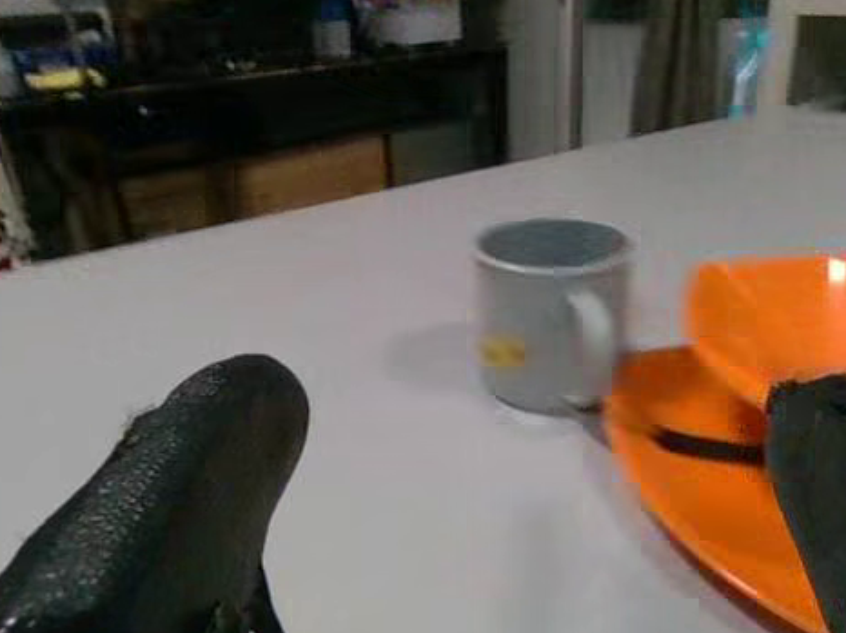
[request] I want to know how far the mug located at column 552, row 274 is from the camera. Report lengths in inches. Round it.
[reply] 13 inches.
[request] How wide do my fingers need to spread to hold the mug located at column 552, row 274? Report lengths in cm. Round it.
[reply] 7 centimeters.
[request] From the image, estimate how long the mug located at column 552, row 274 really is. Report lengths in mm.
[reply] 104 millimeters.
